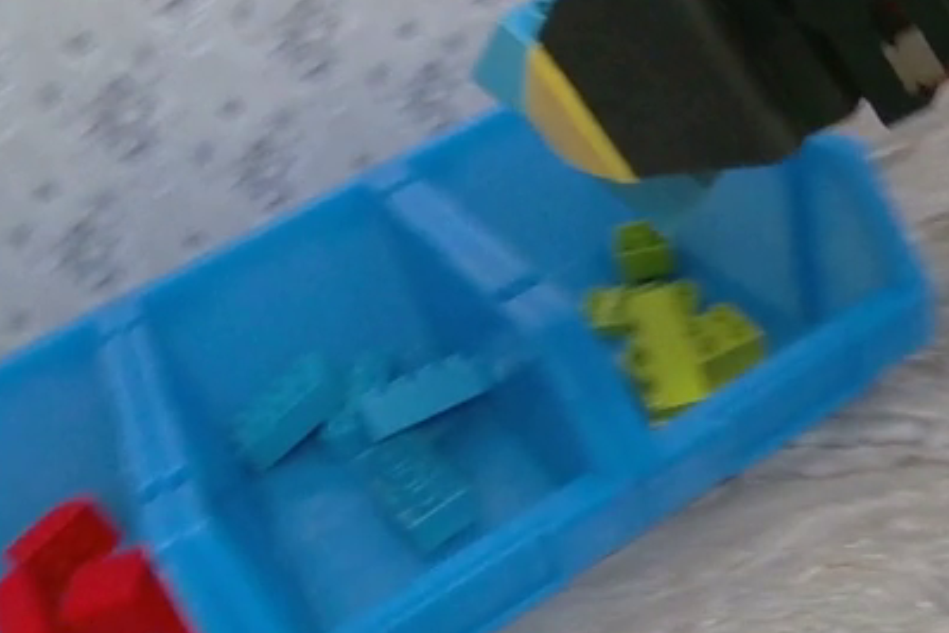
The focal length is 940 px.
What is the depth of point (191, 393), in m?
0.469
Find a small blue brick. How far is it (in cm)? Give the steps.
Pixel: (303, 398)
Edges: (266, 388), (308, 437)
Apparent span = √((308 - 266)² + (437 - 388)²) = 65 px
Actual span ≈ 3.7 cm
Distance from the camera = focal length × actual span / apparent span = 940 × 3.7 / 65 = 53.5 cm
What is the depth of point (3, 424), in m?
0.461
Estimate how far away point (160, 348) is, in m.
0.456
